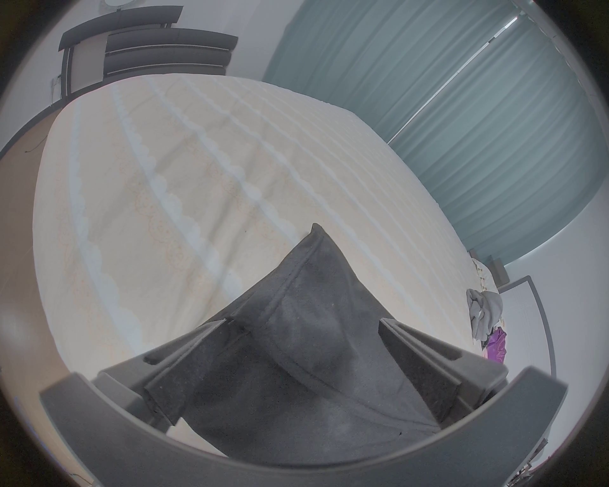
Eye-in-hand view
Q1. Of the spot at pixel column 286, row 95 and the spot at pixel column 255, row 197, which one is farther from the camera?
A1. spot at pixel column 286, row 95

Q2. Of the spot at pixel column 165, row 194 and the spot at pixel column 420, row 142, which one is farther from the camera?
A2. spot at pixel column 420, row 142

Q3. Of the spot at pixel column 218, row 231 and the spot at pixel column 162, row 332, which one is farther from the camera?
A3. spot at pixel column 218, row 231

